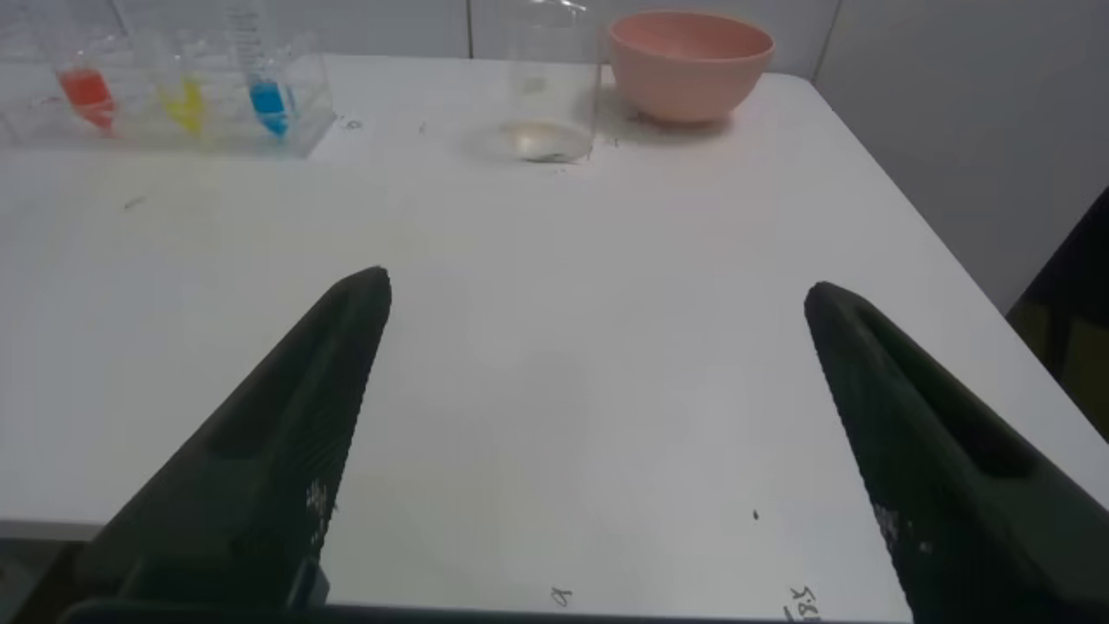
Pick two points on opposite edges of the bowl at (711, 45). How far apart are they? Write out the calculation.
Actual size ≈ 12.9 cm
Edges: (612, 66), (766, 66)
Size in pixels = 766 − 612 = 154 px
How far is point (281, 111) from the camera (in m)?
0.44
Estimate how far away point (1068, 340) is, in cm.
100.8
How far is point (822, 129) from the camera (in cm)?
53.4
